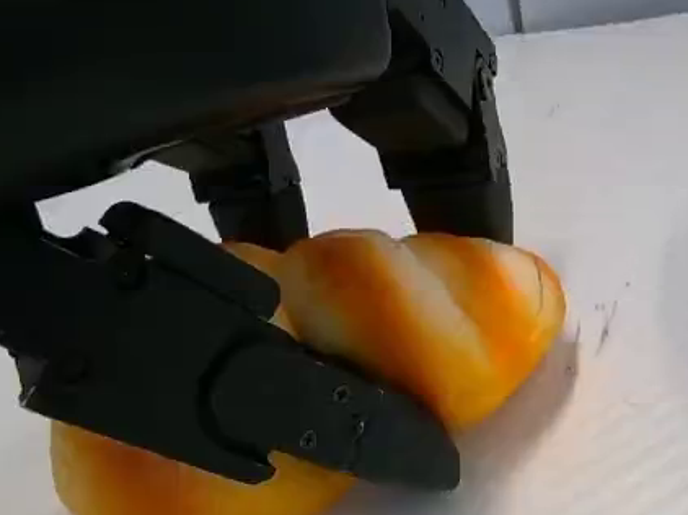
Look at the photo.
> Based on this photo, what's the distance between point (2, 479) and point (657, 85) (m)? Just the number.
0.301
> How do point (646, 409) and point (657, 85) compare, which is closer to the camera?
point (646, 409)
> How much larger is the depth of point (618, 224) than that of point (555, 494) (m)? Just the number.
0.075
